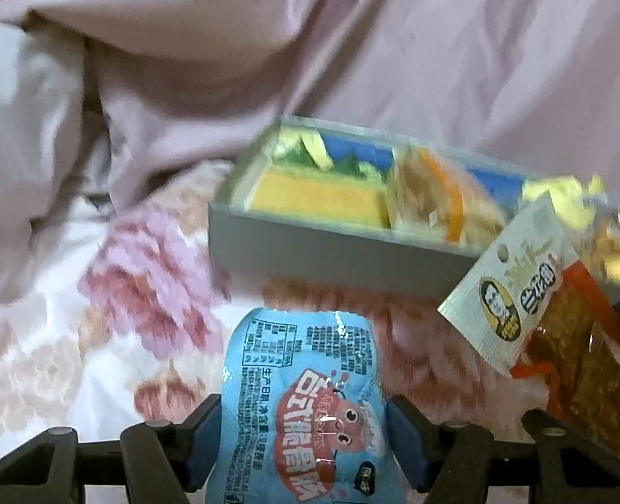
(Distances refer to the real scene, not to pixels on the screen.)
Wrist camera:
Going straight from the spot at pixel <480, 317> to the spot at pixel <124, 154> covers 306 millimetres.
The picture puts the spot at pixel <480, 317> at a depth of 151 millimetres.
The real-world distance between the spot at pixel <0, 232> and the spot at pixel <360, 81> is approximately 428 millimetres.
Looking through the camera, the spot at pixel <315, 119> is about 514 millimetres away.
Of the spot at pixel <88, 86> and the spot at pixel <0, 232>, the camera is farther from the spot at pixel <88, 86>.
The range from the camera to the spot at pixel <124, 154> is 343 millimetres.
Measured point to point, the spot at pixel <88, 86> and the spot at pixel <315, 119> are 271 millimetres apart.
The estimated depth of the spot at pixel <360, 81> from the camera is 517 millimetres.
